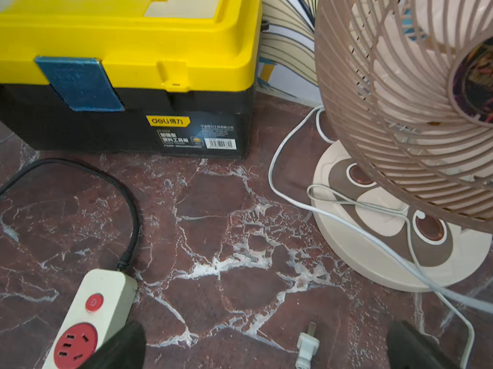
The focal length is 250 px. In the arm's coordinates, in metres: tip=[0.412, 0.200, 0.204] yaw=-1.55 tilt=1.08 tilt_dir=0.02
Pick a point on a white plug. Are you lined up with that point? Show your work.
White plug: pixel (308, 344)
Where the gripper would land if lowered straight down: (266, 363)
Offset right in the image ≈ 0.039 m
Offset up in the image ≈ 0.013 m
Image right, in the arm's axes = (cos(yaw), sin(yaw)) = (cos(-1.55), sin(-1.55)) = (0.021, -1.000)
Image up, in the arm's axes = (-sin(yaw), cos(yaw)) = (1.000, 0.021)
Move = offset right × image right + offset up × image up = 0.039 × (0.021, -1.000) + 0.013 × (1.000, 0.021) = (0.014, -0.039) m
New position = tip + move = (0.412, 0.200) + (0.014, -0.039) = (0.426, 0.161) m
Length of the move = √(0.014² + (-0.039)²) = 0.041 m
Lined up (within 0.02 m)? 0.041 ≥ 0.02, so no
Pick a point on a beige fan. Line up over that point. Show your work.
Beige fan: pixel (475, 71)
Where the gripper would land if lowered straight down: (266, 363)
Offset right in the image ≈ 0.105 m
Offset up in the image ≈ 0.108 m
Image right, in the arm's axes = (cos(yaw), sin(yaw)) = (cos(-1.55), sin(-1.55)) = (0.021, -1.000)
Image up, in the arm's axes = (-sin(yaw), cos(yaw)) = (1.000, 0.021)
Move = offset right × image right + offset up × image up = 0.105 × (0.021, -1.000) + 0.108 × (1.000, 0.021) = (0.110, -0.103) m
New position = tip + move = (0.412, 0.200) + (0.110, -0.103) = (0.522, 0.097) m
Length of the move = √(0.110² + (-0.103)²) = 0.151 m
Already lined up (within 0.02 m)? 0.151 ≥ 0.02, so no
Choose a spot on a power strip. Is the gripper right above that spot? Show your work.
Power strip: pixel (98, 311)
Where the gripper would land if lowered straight down: (266, 363)
Offset right in the image ≈ -0.166 m
Offset up in the image ≈ 0.036 m
Image right, in the arm's axes = (cos(yaw), sin(yaw)) = (cos(-1.55), sin(-1.55)) = (0.021, -1.000)
Image up, in the arm's axes = (-sin(yaw), cos(yaw)) = (1.000, 0.021)
Move = offset right × image right + offset up × image up = -0.166 × (0.021, -1.000) + 0.036 × (1.000, 0.021) = (0.033, 0.167) m
New position = tip + move = (0.412, 0.200) + (0.033, 0.167) = (0.445, 0.367) m
Length of the move = √(0.033² + 0.167²) = 0.170 m
Lined up (within 0.02 m)? 0.170 ≥ 0.02, so no
